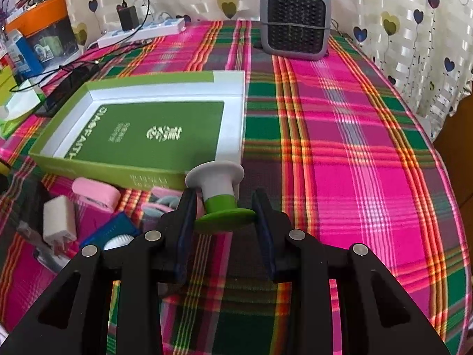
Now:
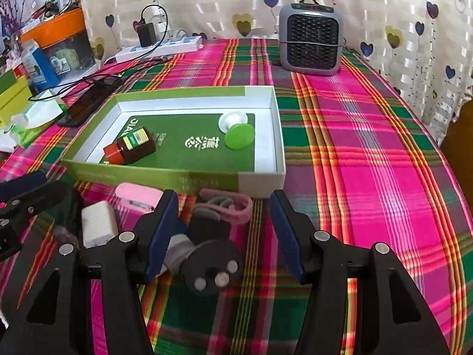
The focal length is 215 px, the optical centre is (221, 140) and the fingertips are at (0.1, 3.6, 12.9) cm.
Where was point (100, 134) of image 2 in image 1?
[70, 124]
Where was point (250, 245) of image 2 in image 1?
[199, 250]
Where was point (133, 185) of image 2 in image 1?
[88, 180]
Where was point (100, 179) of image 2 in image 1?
[63, 173]
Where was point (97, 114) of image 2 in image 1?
[67, 104]
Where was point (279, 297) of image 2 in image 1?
[227, 310]
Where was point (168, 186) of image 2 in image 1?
[123, 182]
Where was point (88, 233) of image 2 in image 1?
[47, 228]
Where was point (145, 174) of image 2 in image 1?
[99, 170]
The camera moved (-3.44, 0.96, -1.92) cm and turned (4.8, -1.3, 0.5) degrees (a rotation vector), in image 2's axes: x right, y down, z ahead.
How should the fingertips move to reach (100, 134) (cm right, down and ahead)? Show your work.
Match in image 1: (70, 124)
Lens distortion: too large to triangulate
Estimated depth ≈ 26.9 cm
Right of the camera ≈ -17.1 cm
Down from the camera ≈ -0.9 cm
From the fingertips = (right, down, depth) - fingertips = (-17.1, -0.9, 26.9) - (0.1, 3.6, 12.9) = (-17.2, -4.5, 14.0) cm
Would the fingertips close on that exact spot? no
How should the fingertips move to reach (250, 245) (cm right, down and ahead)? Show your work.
Match in image 1: (199, 250)
Lens distortion: too large to triangulate
Estimated depth ≈ 15.3 cm
Right of the camera ≈ 2.2 cm
Down from the camera ≈ 8.2 cm
From the fingertips = (right, down, depth) - fingertips = (2.2, 8.2, 15.3) - (0.1, 3.6, 12.9) = (2.1, 4.6, 2.4) cm
Would the fingertips close on that exact spot? no
